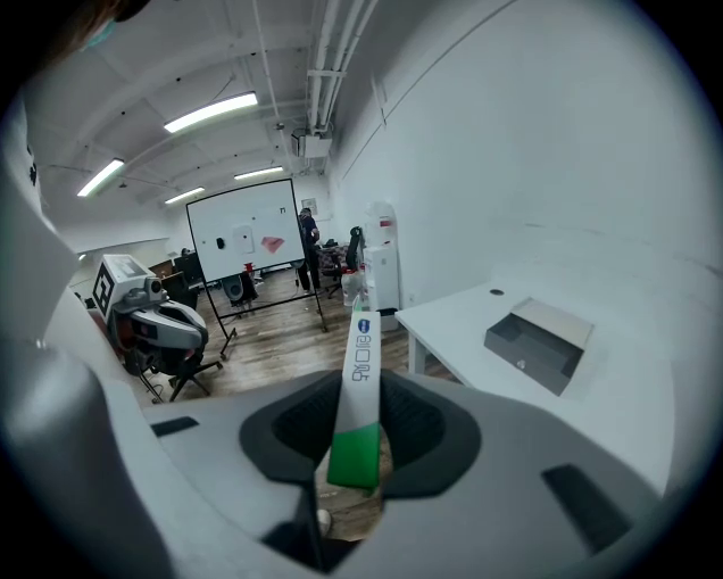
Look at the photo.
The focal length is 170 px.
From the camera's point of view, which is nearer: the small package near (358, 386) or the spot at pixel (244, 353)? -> the small package near (358, 386)
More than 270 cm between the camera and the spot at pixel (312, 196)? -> yes
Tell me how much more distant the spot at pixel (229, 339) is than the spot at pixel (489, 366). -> ~136.1 cm
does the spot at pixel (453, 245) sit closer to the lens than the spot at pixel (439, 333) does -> no
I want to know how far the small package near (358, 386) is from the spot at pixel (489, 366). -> ~40.6 cm
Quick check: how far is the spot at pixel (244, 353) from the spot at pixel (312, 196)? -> ~427.7 cm
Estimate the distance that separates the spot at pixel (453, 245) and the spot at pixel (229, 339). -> ~241.2 cm
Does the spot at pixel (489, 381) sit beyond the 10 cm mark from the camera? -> yes
